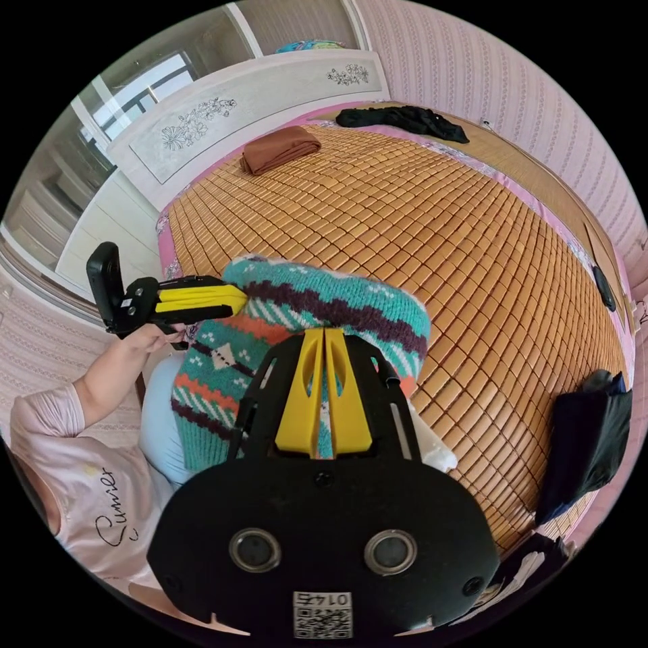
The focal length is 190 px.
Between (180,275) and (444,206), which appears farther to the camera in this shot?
(180,275)

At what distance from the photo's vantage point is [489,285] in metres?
0.24

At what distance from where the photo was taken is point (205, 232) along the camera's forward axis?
41.9 cm

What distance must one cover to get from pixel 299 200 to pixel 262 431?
18.36 inches

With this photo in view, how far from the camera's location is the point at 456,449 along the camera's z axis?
0.605 ft

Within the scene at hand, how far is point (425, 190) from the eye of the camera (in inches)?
12.88

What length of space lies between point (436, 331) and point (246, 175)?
29.24 inches

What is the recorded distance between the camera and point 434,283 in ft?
0.86

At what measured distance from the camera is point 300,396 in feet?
0.25

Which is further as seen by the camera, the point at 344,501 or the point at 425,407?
the point at 425,407

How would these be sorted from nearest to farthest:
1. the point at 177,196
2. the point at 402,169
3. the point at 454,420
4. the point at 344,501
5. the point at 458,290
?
the point at 344,501
the point at 454,420
the point at 458,290
the point at 402,169
the point at 177,196

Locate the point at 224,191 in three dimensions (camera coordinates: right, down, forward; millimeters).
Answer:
(-344, -478, 491)

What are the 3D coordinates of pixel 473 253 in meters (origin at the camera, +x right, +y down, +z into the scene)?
(0.267, -0.140, 0.262)

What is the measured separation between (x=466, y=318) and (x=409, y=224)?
0.666 feet

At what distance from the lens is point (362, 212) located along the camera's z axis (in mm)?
333

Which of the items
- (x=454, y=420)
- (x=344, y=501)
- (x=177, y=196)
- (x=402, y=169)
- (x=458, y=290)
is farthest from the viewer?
(x=177, y=196)

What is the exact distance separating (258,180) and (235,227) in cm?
22.8

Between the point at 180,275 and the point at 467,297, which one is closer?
the point at 467,297

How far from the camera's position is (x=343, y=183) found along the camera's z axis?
37.4 cm

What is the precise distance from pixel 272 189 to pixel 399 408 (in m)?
0.58

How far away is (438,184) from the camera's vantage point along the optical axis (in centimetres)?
33.0

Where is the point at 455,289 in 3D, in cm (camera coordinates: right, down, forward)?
(20.7, -6.6, 25.4)

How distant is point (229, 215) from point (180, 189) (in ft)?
2.31
